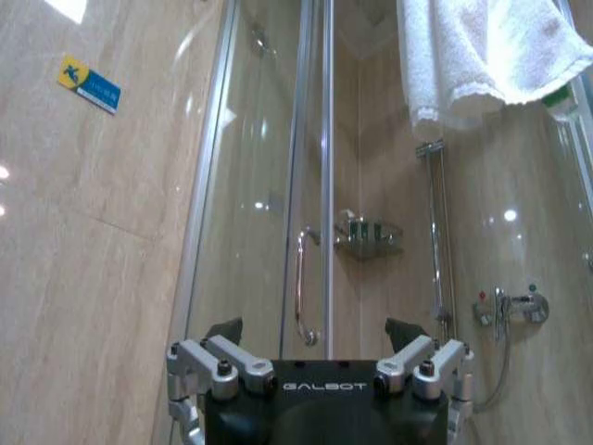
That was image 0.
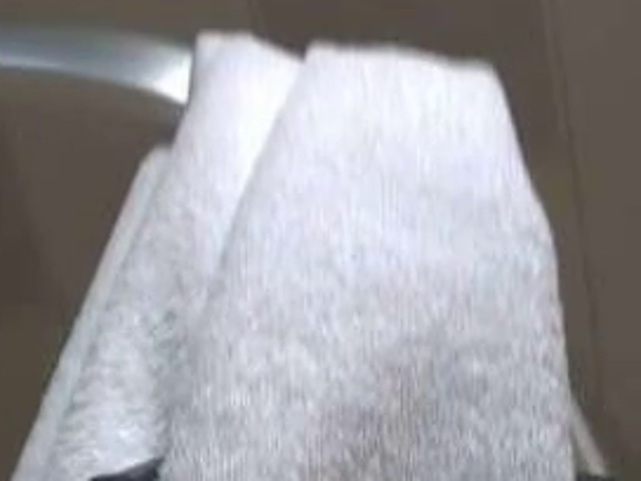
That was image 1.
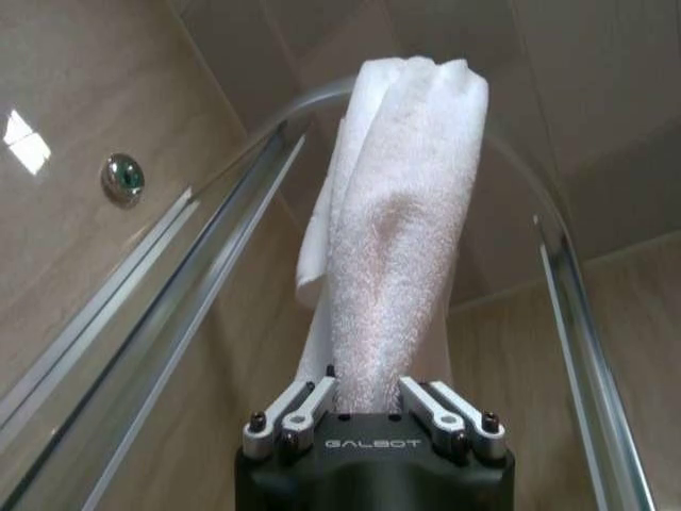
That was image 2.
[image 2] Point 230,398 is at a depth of 99 cm.
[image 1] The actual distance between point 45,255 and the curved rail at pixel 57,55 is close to 45 cm.
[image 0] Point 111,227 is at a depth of 72 cm.
